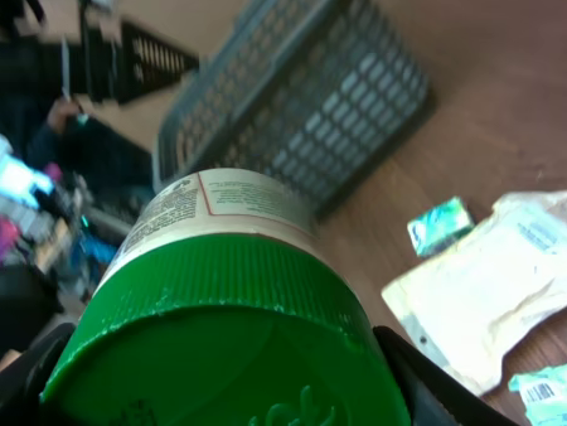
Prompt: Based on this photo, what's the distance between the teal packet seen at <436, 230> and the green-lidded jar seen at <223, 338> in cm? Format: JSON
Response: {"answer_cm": 51.0}

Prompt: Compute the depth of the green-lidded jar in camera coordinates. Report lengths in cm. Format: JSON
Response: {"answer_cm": 6.3}

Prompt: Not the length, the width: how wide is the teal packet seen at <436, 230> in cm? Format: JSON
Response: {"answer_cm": 4.9}

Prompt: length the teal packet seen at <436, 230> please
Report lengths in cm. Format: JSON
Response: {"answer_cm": 7.2}

